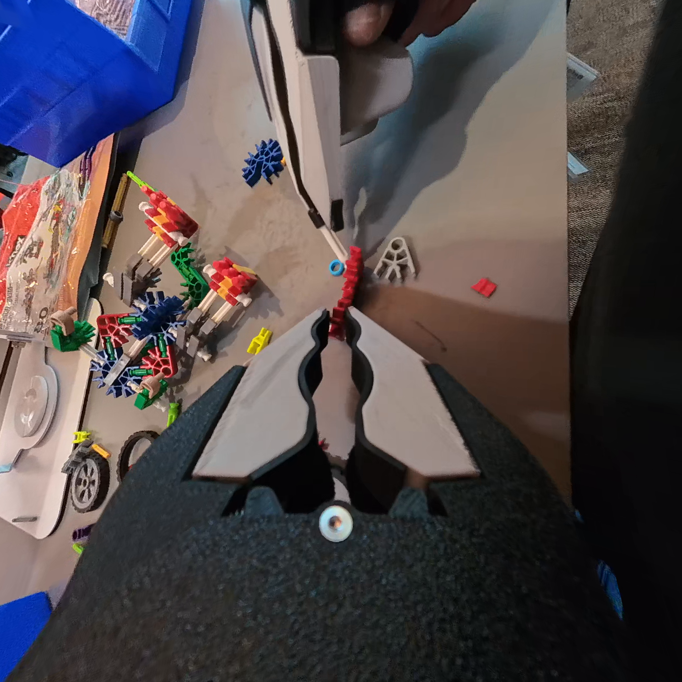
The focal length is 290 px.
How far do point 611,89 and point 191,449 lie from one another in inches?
63.13

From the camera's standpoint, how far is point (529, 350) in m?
0.12

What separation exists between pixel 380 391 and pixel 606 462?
9.0cm

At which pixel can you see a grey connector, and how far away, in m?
(395, 260), 0.154 m

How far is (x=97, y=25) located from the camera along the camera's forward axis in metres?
0.24

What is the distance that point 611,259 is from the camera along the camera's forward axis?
4.36 inches

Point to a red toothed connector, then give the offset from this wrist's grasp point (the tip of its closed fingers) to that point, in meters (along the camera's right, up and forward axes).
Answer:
(347, 292), offset (0.003, 0.011, 0.003)

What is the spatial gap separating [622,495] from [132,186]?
0.45 metres

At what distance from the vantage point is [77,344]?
0.648 feet

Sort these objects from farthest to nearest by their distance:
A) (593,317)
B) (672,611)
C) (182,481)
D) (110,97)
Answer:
(110,97) → (593,317) → (672,611) → (182,481)

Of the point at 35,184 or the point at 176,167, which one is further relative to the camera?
the point at 35,184

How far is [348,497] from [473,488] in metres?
0.10

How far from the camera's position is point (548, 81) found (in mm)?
141

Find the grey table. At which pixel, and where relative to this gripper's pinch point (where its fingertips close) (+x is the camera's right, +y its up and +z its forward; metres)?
(461, 332), offset (0.058, -0.011, -0.014)

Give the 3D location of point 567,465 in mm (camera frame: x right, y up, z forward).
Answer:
(88, -49, 112)

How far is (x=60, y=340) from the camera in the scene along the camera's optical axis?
0.594 ft

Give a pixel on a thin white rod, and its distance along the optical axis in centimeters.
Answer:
(334, 243), 15.9 centimeters

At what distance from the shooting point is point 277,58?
0.13 meters

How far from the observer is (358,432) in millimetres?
73

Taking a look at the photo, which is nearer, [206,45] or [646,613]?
[646,613]

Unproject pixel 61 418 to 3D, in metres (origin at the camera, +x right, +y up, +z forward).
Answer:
(-0.272, -0.075, 0.278)

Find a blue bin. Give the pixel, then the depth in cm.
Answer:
[74,74], 27.9 cm
